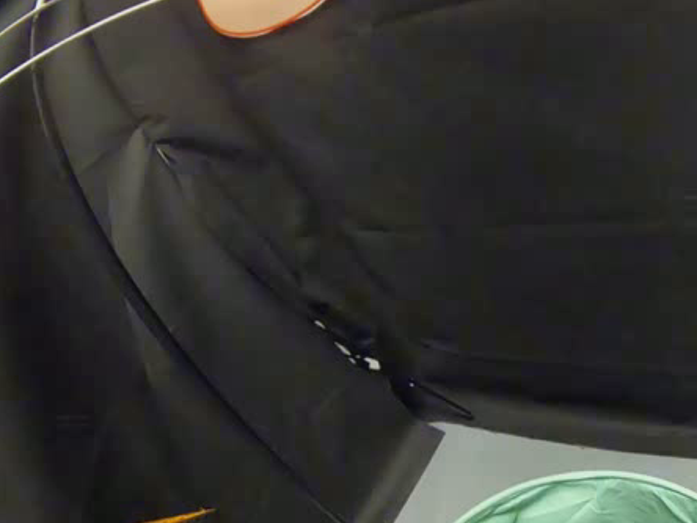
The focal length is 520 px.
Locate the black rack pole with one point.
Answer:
[113, 261]

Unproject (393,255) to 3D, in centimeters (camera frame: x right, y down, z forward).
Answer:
(7.4, -1.1, 83.9)

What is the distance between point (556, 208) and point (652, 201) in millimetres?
130

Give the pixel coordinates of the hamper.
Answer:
(605,504)

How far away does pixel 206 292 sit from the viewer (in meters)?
0.98

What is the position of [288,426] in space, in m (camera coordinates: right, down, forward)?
(-0.150, 0.386, 1.051)

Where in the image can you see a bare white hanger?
(36, 35)

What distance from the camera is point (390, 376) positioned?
1084mm

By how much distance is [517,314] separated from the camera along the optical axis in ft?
2.53

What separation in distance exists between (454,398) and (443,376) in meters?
0.07

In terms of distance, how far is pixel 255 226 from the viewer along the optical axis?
980mm

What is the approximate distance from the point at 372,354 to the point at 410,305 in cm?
24.9

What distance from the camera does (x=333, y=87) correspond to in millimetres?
710

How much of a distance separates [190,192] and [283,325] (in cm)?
37.4

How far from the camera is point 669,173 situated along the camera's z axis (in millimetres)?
527

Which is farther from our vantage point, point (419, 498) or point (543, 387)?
point (419, 498)

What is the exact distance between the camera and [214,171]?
930 mm

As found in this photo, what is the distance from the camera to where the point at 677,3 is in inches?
16.35

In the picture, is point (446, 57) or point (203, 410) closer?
point (446, 57)

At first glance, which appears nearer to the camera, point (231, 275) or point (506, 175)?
point (506, 175)
